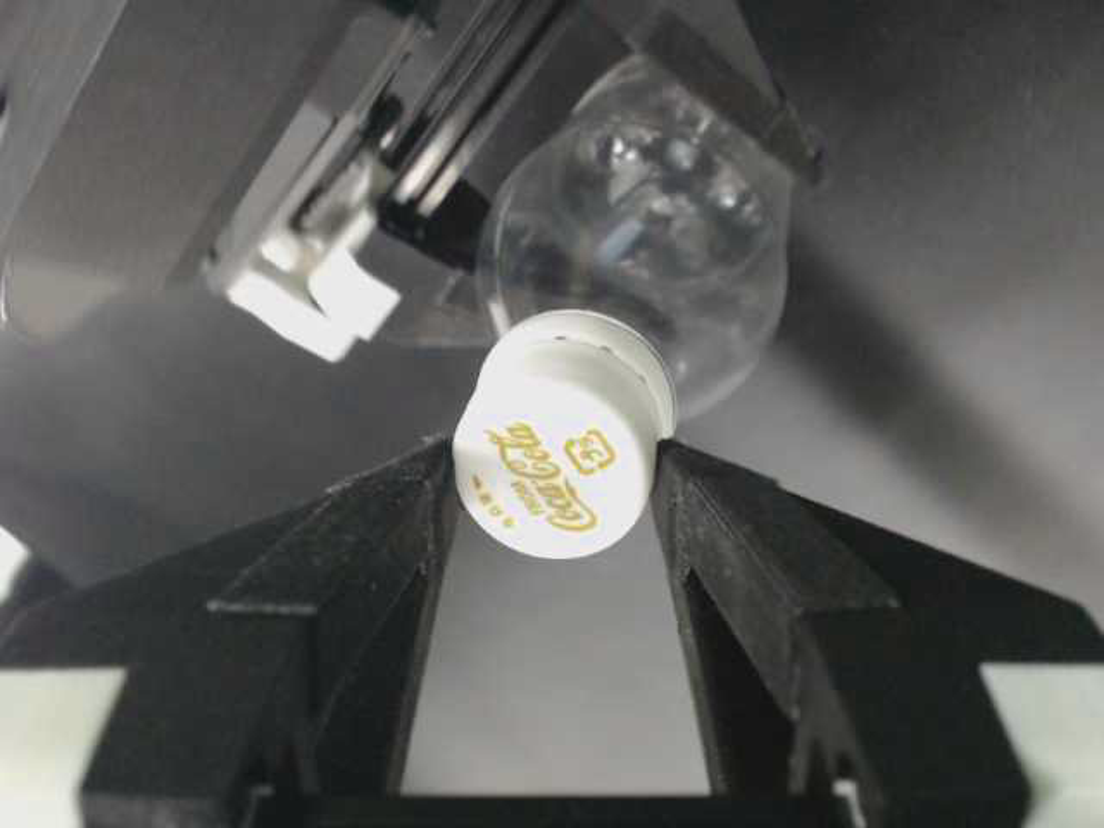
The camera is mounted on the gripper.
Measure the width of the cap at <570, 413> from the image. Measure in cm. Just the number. 2.7
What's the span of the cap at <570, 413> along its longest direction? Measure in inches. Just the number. 1.5
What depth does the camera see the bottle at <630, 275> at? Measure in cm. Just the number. 22.2
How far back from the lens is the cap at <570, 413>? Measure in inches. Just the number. 6.1
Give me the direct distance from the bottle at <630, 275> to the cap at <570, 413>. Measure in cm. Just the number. 7.3
